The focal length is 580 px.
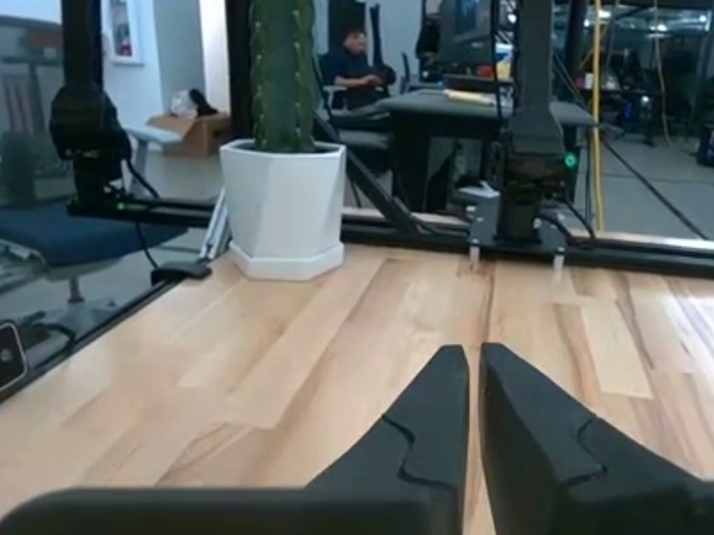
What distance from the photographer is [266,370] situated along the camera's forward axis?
1.548 feet

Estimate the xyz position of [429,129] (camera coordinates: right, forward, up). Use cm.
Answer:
(15.4, 119.8, 28.9)

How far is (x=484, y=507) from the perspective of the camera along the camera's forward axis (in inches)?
12.82

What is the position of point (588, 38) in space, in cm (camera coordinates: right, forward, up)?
(62.8, 150.3, 62.4)

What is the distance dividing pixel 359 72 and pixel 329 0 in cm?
81.0

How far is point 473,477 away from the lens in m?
0.350

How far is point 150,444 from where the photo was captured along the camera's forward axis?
0.384 metres

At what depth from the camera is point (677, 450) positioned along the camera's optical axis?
0.371 meters

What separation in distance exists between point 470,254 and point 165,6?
5867 millimetres

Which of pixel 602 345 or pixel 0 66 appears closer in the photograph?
pixel 602 345

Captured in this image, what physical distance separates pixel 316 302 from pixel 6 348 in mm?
267

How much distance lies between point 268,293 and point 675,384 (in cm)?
40.1

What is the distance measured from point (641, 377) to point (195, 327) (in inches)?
15.58

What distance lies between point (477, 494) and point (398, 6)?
596.7cm

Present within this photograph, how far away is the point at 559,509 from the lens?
0.206 ft

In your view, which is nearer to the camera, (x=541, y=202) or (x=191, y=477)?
(x=191, y=477)

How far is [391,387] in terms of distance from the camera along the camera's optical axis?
448 millimetres

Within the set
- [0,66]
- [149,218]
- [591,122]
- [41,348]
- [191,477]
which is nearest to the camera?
[191,477]

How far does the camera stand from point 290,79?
61.3 cm

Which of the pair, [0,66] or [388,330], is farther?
[0,66]

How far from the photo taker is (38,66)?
195.5 centimetres

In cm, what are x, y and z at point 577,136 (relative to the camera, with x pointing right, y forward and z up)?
(44.3, 111.6, 26.3)

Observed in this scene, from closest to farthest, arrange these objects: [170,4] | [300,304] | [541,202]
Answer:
[300,304], [541,202], [170,4]
